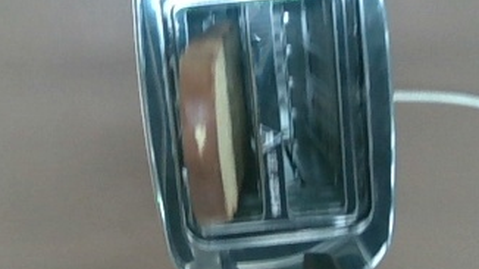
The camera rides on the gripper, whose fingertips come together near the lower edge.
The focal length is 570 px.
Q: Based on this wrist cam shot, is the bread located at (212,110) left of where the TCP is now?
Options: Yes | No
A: No
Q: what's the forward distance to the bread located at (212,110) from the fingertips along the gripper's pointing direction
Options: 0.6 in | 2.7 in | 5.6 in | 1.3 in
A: 5.6 in
